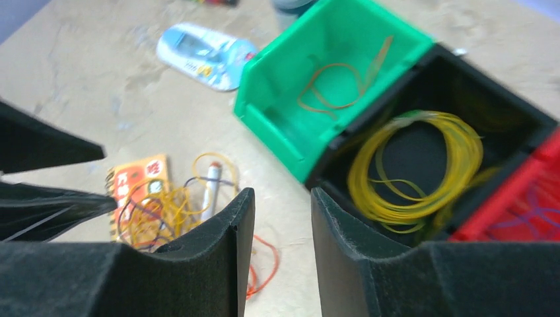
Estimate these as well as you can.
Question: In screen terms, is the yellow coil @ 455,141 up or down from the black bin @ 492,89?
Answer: Down

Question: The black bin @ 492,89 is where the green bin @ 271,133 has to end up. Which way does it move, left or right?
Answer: Right

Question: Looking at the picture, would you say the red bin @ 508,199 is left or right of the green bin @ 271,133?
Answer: Right

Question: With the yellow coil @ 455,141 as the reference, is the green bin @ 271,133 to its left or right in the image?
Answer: Left

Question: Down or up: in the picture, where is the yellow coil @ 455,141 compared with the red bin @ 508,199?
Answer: Up

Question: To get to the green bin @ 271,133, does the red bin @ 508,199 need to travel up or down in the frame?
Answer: Up

